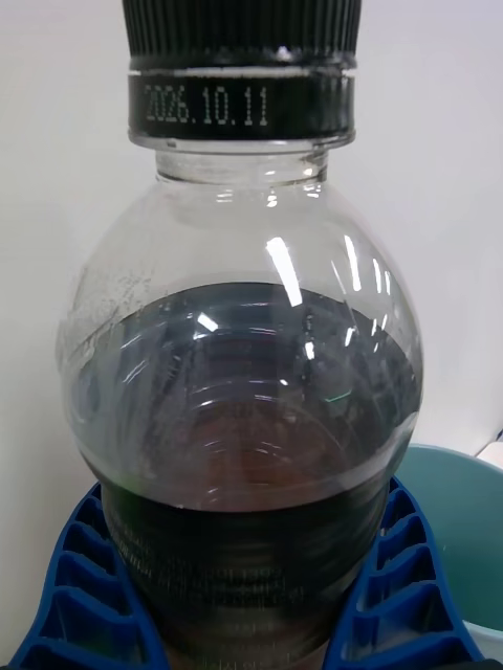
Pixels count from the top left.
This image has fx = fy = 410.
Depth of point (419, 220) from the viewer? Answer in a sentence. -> I'd say 319 millimetres.
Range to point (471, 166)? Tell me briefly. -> Approximately 329 millimetres.
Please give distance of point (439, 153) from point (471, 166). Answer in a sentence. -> I get 52 millimetres.
